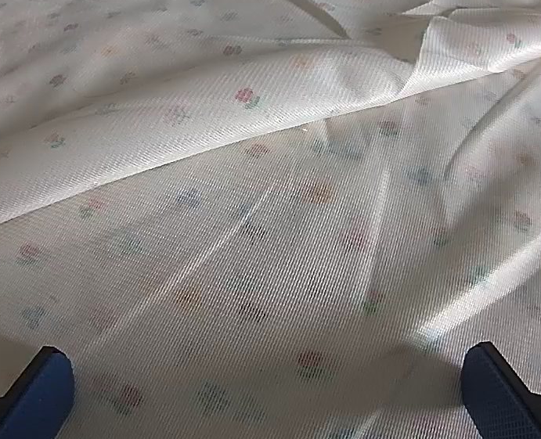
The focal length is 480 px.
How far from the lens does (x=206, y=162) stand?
15.4 centimetres

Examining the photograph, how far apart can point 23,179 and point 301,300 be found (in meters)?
0.09

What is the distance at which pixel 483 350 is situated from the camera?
0.10 m

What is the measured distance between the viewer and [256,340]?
0.12m

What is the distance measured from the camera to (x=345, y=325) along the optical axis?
12.2cm

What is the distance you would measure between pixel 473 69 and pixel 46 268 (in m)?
0.17

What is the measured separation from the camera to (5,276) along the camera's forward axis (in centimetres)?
12.9

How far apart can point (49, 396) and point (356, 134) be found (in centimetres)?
12.3

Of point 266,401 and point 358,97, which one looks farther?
point 358,97

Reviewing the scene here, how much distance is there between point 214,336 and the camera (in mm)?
120

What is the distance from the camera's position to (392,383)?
4.44 inches

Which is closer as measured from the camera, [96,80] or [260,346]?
[260,346]

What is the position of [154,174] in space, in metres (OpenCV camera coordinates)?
(-0.037, -0.014, 0.151)

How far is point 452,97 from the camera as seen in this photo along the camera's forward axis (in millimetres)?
173

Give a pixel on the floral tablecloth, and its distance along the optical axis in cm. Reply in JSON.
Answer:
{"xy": [186, 91], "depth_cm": 15.2}

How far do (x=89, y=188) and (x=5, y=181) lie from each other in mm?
28

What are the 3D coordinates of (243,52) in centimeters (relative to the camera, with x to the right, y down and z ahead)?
(-1.1, -6.7, 18.4)

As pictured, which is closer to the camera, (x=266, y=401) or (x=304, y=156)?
(x=266, y=401)
